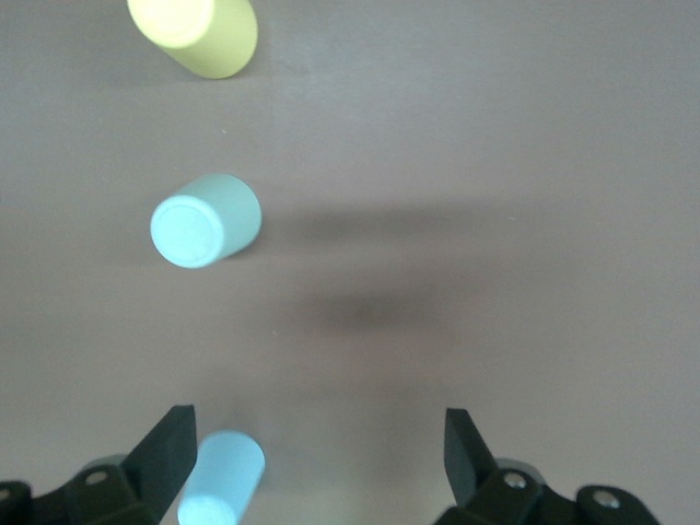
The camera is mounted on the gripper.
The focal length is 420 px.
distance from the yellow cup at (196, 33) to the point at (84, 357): 0.346 m
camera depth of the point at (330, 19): 0.344 m
